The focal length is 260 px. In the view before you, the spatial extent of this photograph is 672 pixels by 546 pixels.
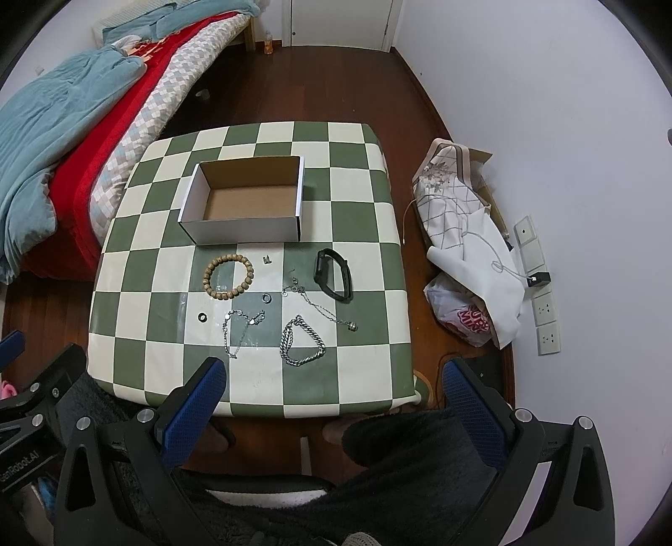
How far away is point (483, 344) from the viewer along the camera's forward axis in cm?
81.7

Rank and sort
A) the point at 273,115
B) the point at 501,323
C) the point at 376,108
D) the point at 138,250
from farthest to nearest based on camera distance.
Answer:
the point at 376,108
the point at 273,115
the point at 501,323
the point at 138,250

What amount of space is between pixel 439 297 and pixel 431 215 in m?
0.262

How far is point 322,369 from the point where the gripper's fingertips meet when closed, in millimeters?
226

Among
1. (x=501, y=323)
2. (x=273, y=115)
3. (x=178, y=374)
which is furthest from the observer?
(x=273, y=115)

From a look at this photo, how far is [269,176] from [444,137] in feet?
3.835

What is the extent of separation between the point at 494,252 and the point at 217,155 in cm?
80.3

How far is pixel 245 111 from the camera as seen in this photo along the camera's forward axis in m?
1.121

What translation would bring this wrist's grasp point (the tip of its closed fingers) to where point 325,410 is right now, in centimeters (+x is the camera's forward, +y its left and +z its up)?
(19.4, 1.4, -13.5)

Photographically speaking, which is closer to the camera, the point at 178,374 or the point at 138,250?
the point at 178,374

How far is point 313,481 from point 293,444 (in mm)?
395

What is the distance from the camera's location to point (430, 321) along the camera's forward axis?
831 mm

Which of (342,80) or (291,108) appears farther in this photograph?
(342,80)

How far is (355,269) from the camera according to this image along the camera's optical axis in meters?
0.391

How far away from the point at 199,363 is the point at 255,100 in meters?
1.470

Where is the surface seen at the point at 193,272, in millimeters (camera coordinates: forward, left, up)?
(365, 222, 20)

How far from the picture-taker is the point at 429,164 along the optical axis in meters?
0.730

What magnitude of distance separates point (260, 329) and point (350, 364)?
0.134 metres

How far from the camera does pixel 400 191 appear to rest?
3.330 feet

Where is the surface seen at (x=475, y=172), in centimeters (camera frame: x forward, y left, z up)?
(78.6, -51.6, 41.5)

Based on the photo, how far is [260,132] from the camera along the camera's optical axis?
1.552 ft

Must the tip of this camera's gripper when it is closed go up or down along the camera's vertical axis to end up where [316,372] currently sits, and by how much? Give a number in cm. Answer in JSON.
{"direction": "down", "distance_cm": 8.2}

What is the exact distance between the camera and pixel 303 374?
0.335 meters

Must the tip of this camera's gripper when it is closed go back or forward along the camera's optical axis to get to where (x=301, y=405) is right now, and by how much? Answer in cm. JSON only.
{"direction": "forward", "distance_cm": 19.2}

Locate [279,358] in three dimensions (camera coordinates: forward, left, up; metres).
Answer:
(0.339, 0.076, -0.100)

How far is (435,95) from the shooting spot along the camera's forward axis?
3.682 feet

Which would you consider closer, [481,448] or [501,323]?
[481,448]
